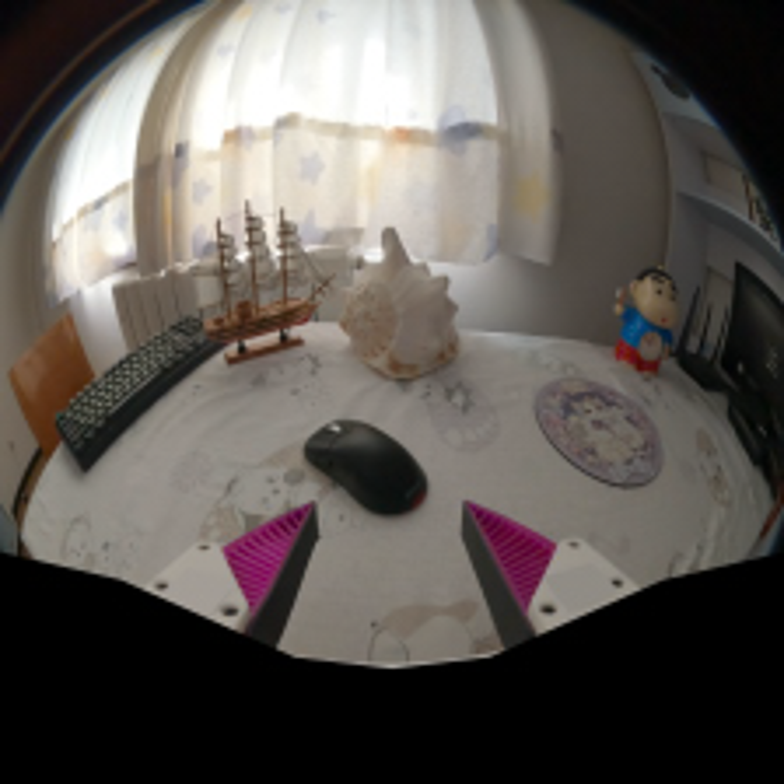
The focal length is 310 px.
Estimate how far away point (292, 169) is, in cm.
50.9
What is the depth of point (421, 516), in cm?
24.5
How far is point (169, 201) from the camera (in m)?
0.481
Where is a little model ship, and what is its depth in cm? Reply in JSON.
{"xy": [243, 320], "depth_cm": 39.9}
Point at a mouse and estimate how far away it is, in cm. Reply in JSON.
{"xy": [369, 463], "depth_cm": 25.5}
